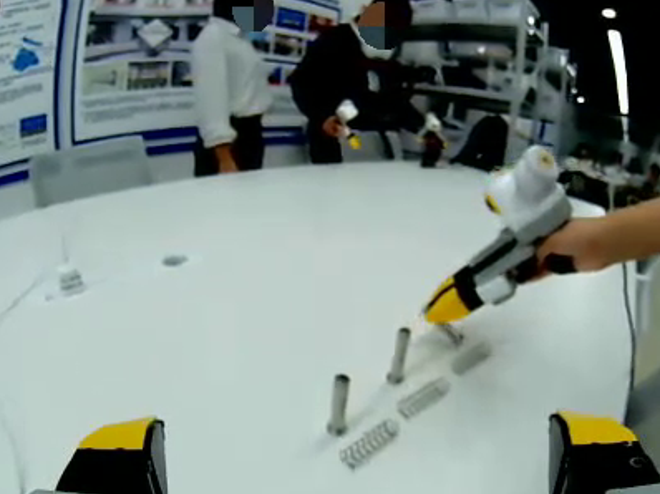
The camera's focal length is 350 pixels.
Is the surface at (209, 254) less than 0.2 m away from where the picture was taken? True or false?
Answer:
false
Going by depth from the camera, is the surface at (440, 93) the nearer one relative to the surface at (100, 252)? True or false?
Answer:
false
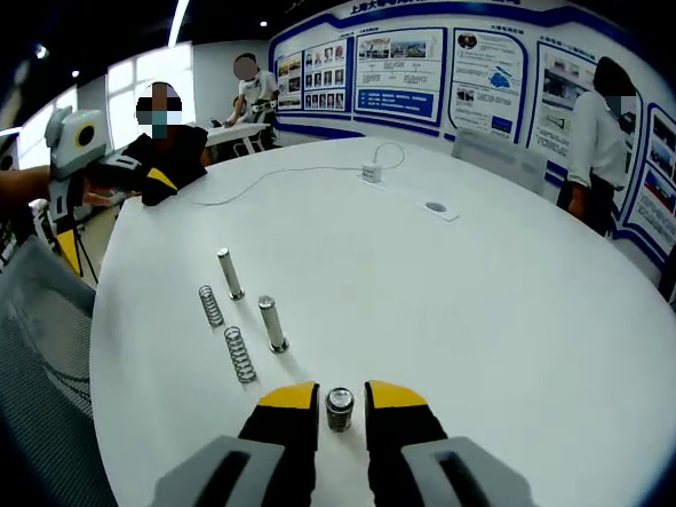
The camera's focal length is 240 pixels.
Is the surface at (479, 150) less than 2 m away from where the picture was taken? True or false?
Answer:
true
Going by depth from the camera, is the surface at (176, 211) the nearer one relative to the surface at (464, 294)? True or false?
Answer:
false
